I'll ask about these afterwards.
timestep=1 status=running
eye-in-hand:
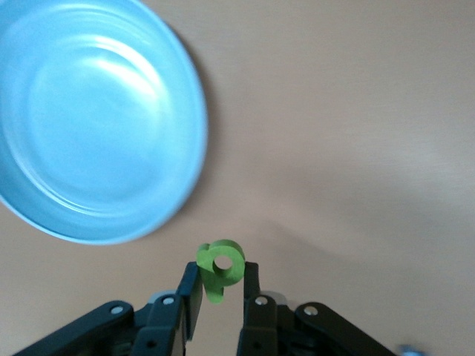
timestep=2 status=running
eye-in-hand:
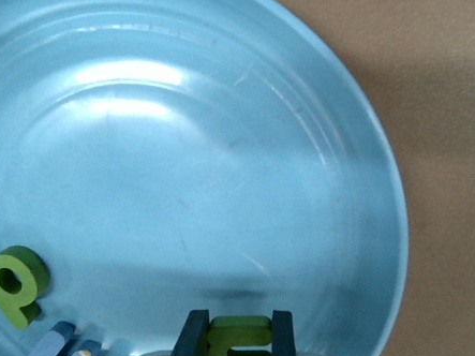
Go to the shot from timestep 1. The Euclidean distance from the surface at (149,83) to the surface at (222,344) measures 9.8 inches.
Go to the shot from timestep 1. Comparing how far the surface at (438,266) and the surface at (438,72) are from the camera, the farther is the surface at (438,266).
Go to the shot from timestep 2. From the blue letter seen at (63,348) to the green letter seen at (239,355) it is 3.1 inches.
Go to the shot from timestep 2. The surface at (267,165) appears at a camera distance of 6.1 inches.
